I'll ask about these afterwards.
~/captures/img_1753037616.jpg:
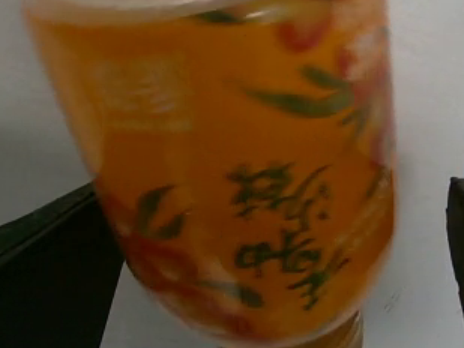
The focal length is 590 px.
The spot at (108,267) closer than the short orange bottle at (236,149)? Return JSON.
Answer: {"value": false}
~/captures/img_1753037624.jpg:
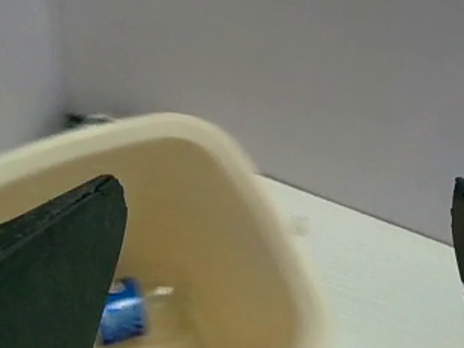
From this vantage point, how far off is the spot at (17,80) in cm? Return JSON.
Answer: {"value_cm": 56.7}
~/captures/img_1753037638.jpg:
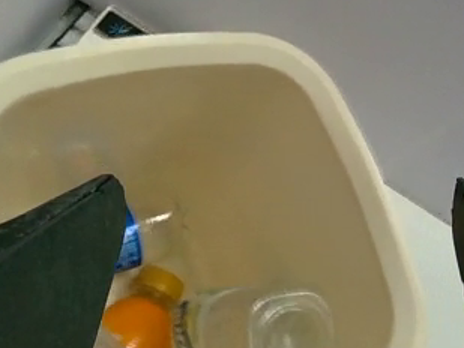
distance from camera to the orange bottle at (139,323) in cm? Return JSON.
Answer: {"value_cm": 43.7}
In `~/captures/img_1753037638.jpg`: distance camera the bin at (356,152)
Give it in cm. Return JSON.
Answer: {"value_cm": 31.1}
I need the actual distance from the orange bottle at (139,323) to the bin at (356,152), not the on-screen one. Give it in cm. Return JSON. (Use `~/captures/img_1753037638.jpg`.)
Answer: {"value_cm": 21.6}
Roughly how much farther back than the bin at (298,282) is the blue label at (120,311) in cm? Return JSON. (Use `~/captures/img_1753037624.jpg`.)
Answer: {"value_cm": 19.1}
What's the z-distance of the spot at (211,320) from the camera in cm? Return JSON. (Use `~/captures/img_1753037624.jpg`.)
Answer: {"value_cm": 53.1}
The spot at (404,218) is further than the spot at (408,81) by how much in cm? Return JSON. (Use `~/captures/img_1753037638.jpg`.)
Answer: {"value_cm": 13.1}
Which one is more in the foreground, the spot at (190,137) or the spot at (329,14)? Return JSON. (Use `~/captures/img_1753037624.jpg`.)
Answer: {"value": "spot at (190,137)"}
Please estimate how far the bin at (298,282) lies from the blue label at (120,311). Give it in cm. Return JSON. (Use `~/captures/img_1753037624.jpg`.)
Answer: {"value_cm": 24.1}
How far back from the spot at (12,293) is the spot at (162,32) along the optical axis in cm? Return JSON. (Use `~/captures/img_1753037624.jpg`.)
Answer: {"value_cm": 46.4}
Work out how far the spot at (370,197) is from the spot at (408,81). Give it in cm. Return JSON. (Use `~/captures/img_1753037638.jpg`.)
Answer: {"value_cm": 24.3}
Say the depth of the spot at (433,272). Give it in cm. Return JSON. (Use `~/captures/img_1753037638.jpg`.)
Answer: {"value_cm": 63.6}
